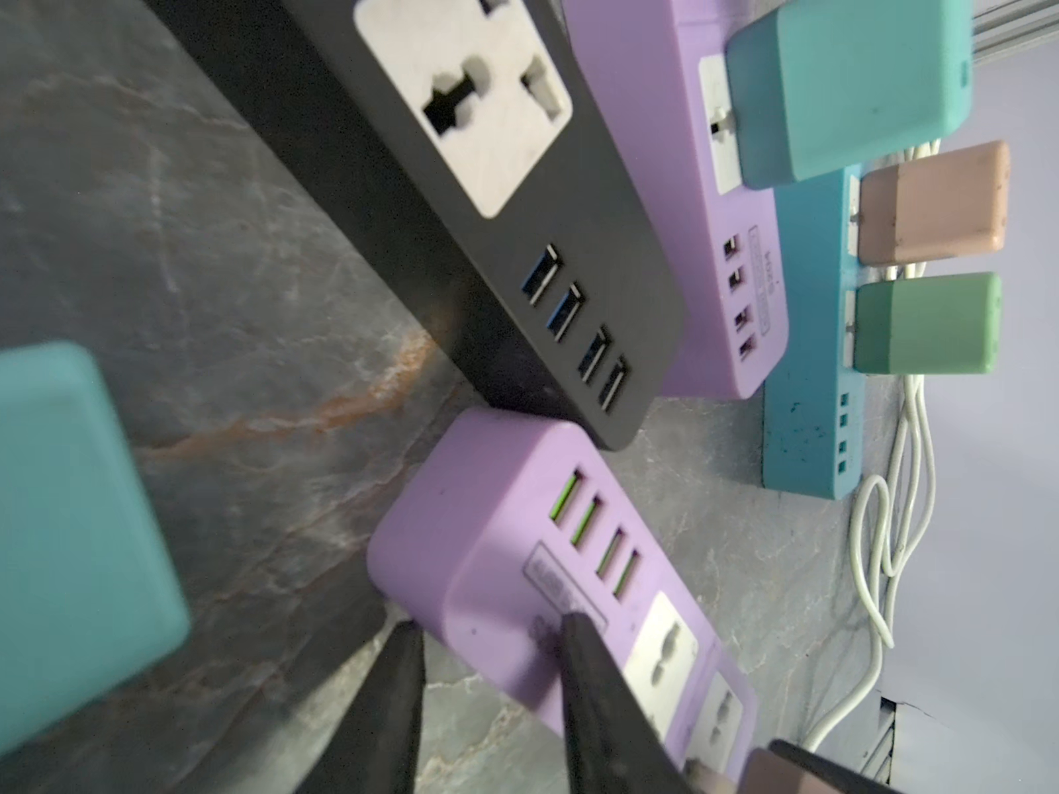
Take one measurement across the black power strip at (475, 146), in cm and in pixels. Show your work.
Actual span ≈ 5.6 cm
Opposite edges: (357, 248), (574, 61)
Span in the image = √((574 − 357)² + (248 − 61)²) = 286 px
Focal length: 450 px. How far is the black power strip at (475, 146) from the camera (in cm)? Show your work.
Depth = focal length × actual span ÷ span in the image = 450 × 5.6 ÷ 286 = 8.8 cm
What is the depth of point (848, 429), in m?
0.22
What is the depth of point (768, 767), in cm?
12.0
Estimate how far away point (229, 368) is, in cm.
8.2
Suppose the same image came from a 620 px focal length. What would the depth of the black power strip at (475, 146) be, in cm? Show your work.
Depth = focal length × actual span ÷ span in the image = 620 × 5.6 ÷ 286 = 12.1 cm
